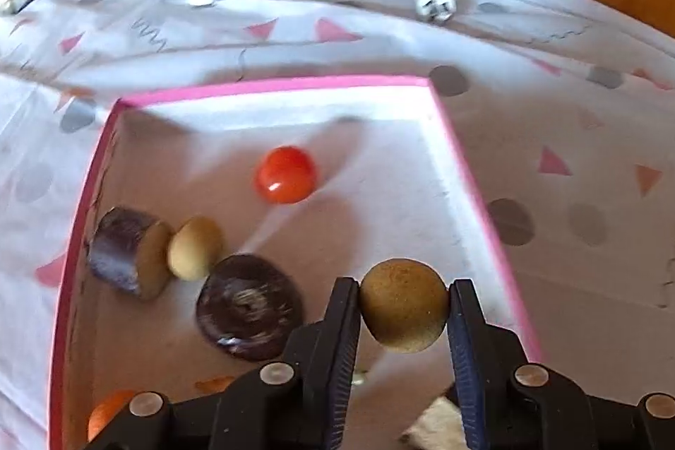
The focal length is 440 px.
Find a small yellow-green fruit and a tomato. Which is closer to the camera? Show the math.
Small yellow-green fruit: pixel (402, 298), depth ≈ 10.6 cm
Tomato: pixel (284, 174), depth ≈ 19.5 cm
Compare the depths: 10.6 < 19.5
Closer: small yellow-green fruit
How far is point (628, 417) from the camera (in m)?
0.07
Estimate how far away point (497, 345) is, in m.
0.09
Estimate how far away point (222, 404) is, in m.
0.06
